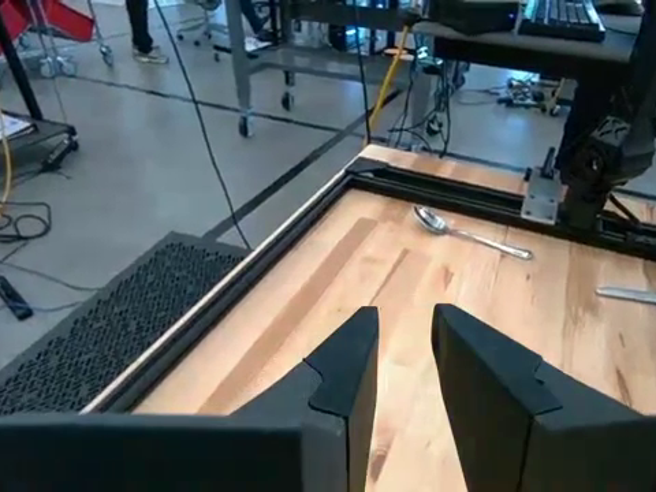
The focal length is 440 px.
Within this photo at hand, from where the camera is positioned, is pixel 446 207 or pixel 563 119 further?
pixel 563 119

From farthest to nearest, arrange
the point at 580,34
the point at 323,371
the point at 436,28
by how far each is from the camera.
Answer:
the point at 436,28
the point at 580,34
the point at 323,371

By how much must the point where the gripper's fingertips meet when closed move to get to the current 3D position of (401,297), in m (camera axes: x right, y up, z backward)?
(0.070, -0.043, -0.431)

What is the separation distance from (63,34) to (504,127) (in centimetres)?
366.9

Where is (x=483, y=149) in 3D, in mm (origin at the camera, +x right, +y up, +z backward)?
(1023, 635, -2837)

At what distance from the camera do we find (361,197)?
2.419ft

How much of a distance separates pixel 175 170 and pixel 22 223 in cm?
76.0

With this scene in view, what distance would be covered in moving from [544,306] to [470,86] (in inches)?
145.66

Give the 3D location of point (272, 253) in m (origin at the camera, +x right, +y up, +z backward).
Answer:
(-0.071, -0.010, -0.593)

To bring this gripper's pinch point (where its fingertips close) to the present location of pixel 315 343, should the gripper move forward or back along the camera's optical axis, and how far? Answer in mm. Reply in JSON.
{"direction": "forward", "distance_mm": 376}

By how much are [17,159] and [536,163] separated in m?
2.966

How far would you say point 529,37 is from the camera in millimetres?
830

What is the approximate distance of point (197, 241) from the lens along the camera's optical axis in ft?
3.328

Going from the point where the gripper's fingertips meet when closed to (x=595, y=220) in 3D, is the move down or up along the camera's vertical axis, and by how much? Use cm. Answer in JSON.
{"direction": "up", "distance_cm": 5.7}

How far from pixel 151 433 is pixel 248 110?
316.0 centimetres

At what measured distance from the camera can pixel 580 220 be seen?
24.12 inches

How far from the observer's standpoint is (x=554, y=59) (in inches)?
31.21

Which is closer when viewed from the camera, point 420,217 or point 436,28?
point 420,217

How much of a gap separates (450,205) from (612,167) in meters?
0.236

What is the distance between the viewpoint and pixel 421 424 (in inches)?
15.76

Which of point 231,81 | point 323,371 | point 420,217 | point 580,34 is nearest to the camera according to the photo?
point 323,371

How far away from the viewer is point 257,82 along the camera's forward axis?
3.827 metres

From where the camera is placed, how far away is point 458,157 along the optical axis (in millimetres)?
2744

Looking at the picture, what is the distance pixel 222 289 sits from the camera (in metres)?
0.533

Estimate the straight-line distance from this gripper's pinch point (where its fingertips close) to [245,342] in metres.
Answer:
0.404

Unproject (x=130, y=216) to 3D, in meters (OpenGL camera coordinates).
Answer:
(-0.931, 0.139, -2.193)

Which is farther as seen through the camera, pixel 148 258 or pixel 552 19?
pixel 148 258
